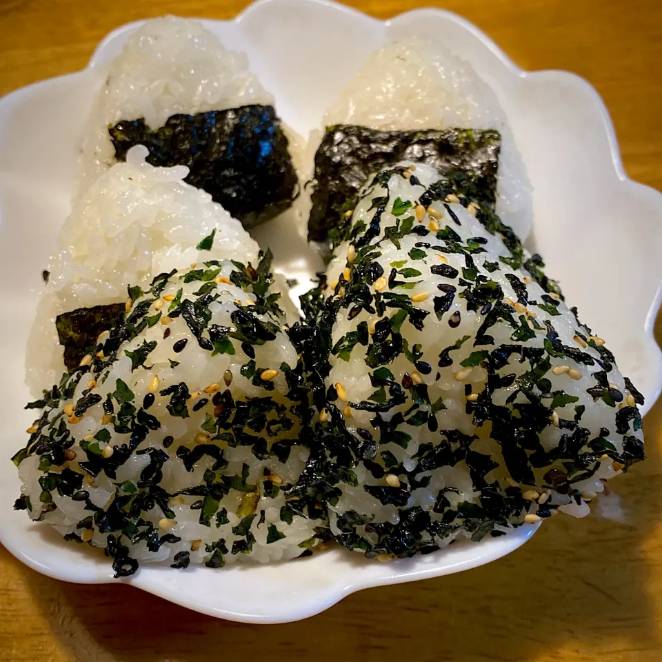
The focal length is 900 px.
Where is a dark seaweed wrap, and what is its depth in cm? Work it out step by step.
Position in the image: (388, 150)
Edge pixels: (314, 179), (498, 149)
Size in pixels = sqrt((498 - 314)**2 + (179 - 149)**2) = 186 px
Actual size ~ 5.2 cm
Depth = focal length * actual size / size in pixels = 900 * 5.2 / 186 = 25.2 cm
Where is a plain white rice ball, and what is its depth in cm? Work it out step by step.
Position in the image: (125, 247)
Edge pixels: (26, 361), (198, 189)
Size in pixels = sqrt((198 - 26)**2 + (361 - 189)**2) = 243 px
Actual size ~ 6.1 cm
Depth = focal length * actual size / size in pixels = 900 * 6.1 / 243 = 22.6 cm
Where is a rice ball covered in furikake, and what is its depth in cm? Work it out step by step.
Position in the image: (453, 378)
Edge pixels: (384, 171), (505, 529)
Size in pixels = sqrt((505 - 384)**2 + (529 - 171)**2) = 378 px
Actual size ~ 8.2 cm
Depth = focal length * actual size / size in pixels = 900 * 8.2 / 378 = 19.5 cm
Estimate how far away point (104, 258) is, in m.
0.226
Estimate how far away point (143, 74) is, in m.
0.255
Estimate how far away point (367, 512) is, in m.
0.198
